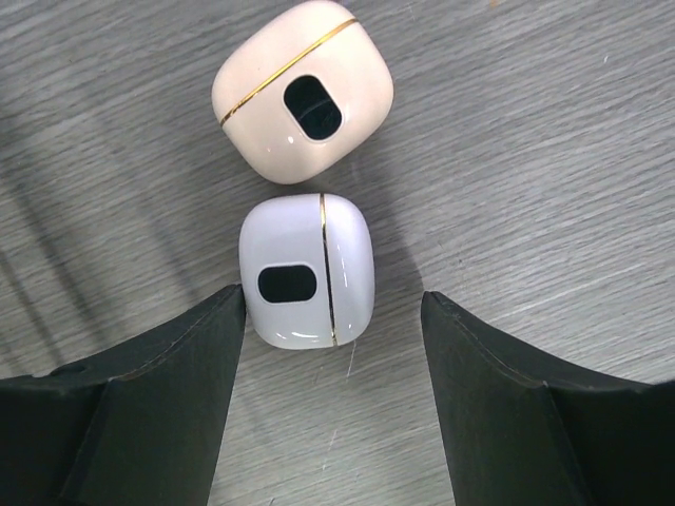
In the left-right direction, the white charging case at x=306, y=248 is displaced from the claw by 0.7 cm left.
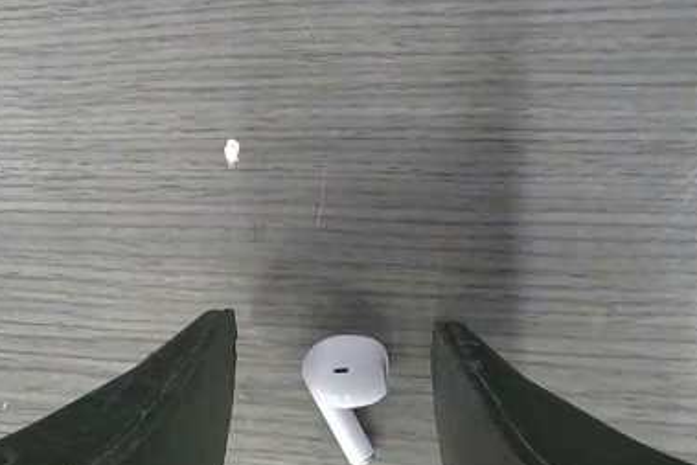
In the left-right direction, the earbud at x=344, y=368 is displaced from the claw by 0.3 cm right.
